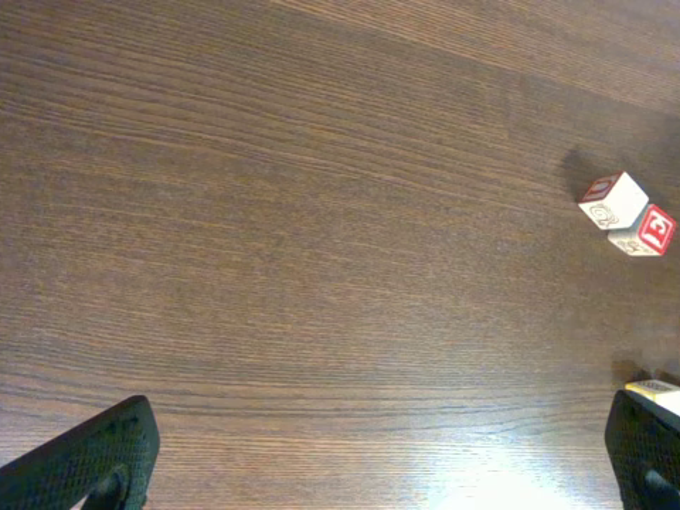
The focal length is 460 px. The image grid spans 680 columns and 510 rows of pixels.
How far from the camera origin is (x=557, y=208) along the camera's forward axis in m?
0.343

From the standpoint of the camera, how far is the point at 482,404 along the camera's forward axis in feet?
1.079

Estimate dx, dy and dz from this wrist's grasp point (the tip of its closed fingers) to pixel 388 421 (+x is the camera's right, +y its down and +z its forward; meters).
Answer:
(0.026, 0.081, 0.221)

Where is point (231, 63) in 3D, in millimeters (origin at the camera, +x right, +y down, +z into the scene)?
(-68, -122, 299)

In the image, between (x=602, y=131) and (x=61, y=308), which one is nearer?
(x=61, y=308)

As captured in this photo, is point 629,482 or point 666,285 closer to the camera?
point 629,482

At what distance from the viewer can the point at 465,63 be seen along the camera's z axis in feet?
1.082

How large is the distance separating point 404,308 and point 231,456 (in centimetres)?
14.6

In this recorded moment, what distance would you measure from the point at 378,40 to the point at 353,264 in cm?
15.6

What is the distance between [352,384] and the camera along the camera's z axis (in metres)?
0.311

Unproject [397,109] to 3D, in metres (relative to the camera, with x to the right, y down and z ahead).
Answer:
(0.041, -0.102, 0.319)

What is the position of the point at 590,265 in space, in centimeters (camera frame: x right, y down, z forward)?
(19.9, 0.8, 34.8)

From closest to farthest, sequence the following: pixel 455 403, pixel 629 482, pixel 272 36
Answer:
pixel 629 482 < pixel 272 36 < pixel 455 403

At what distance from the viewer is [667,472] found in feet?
0.232

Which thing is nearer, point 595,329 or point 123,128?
point 123,128

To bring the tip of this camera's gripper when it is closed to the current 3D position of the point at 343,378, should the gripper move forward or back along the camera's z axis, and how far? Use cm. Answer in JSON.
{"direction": "forward", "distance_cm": 21.5}

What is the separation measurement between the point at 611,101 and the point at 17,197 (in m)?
0.420

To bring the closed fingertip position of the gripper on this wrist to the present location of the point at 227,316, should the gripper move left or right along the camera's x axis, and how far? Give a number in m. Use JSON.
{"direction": "left", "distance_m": 0.078}

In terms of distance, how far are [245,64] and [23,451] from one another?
262 mm

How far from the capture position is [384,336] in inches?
12.42

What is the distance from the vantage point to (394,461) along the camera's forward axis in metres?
0.316

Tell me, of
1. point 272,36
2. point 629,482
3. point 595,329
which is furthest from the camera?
point 595,329

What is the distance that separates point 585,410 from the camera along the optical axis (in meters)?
0.346

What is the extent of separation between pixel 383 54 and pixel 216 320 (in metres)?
0.211

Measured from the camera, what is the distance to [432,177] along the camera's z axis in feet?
1.062

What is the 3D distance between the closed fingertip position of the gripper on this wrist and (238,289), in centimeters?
21.5

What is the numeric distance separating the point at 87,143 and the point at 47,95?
0.033m
